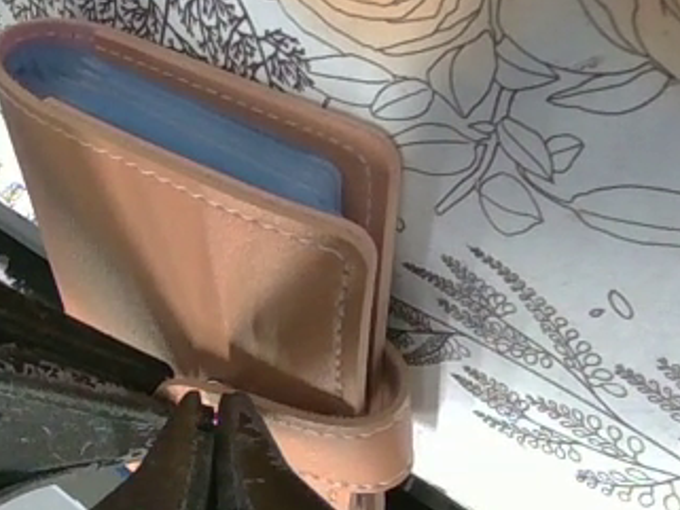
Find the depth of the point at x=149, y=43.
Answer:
5.7 inches
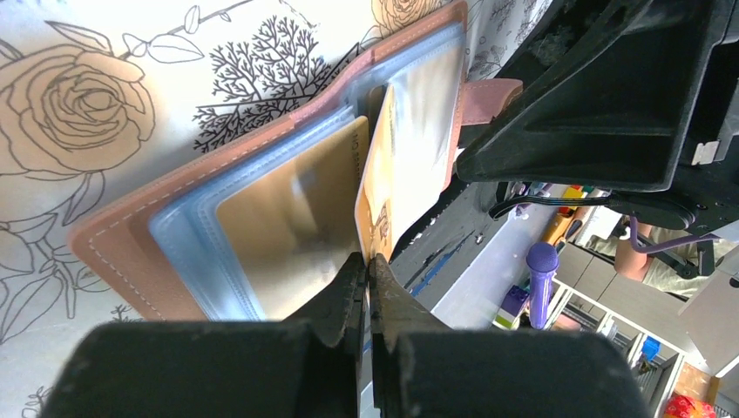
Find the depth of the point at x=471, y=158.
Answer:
6.5 inches
